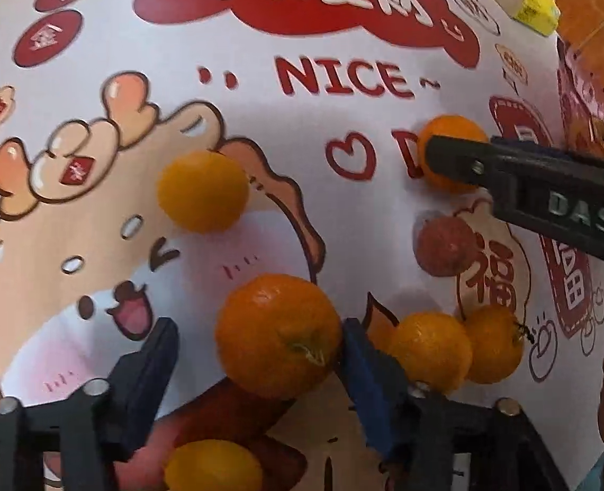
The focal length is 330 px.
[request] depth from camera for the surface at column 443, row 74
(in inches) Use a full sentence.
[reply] Looking through the camera, the surface at column 443, row 74 is about 8.2 in away.
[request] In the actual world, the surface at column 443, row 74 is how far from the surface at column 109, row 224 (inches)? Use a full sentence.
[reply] The surface at column 443, row 74 and the surface at column 109, row 224 are 9.7 in apart.
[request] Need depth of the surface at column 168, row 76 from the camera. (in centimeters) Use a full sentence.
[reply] The surface at column 168, row 76 has a depth from the camera of 14.7 cm.
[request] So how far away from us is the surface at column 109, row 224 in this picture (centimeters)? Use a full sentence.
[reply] The depth of the surface at column 109, row 224 is 12.1 cm.
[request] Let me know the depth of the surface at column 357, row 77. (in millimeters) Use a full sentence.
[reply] From where the picture was taken, the surface at column 357, row 77 is about 180 mm away.
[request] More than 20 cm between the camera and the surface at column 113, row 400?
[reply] no
